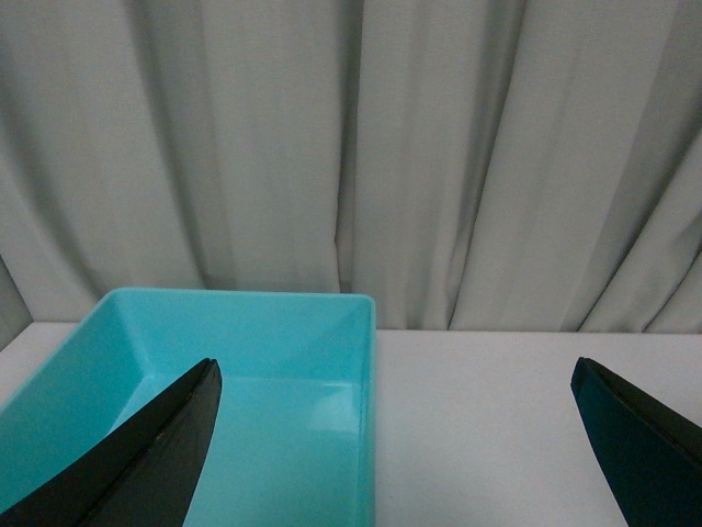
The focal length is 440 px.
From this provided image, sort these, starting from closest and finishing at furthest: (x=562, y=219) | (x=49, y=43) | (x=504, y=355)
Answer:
(x=49, y=43)
(x=562, y=219)
(x=504, y=355)

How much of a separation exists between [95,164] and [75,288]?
15.9 centimetres

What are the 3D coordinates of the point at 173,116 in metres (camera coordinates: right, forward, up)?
(-0.153, 0.376, 0.132)

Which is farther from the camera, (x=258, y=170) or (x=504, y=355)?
(x=504, y=355)

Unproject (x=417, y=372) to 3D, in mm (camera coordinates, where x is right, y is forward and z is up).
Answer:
(69, 452, -106)

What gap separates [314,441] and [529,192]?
0.29 metres

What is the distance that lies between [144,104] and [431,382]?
0.36 m

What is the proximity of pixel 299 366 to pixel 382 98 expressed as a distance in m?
0.26

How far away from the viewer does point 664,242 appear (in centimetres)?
42.7

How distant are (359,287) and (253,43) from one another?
0.815 feet

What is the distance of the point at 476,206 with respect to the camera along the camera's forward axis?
42.6 centimetres

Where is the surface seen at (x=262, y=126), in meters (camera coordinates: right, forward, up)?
(-0.072, 0.360, 0.118)

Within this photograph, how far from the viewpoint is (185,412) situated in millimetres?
81

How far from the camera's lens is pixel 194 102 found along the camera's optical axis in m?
0.37

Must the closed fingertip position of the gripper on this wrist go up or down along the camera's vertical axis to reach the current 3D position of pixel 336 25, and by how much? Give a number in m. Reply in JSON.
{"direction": "up", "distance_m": 0.205}

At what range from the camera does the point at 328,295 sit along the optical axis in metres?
0.39

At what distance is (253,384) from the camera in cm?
43.4

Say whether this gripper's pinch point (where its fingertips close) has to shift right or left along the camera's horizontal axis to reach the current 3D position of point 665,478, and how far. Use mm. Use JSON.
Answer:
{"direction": "right", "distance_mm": 46}

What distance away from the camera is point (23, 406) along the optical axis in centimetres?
29.6

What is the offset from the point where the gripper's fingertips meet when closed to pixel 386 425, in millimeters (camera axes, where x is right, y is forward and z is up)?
(24, 294, -119)

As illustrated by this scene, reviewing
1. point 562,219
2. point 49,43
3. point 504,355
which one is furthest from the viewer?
point 504,355

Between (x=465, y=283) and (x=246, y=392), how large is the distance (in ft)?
0.82

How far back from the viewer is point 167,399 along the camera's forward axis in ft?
0.27

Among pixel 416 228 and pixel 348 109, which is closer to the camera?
pixel 348 109

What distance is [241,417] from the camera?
400 millimetres

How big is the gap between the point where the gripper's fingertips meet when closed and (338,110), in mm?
296

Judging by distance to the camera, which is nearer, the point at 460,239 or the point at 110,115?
the point at 110,115
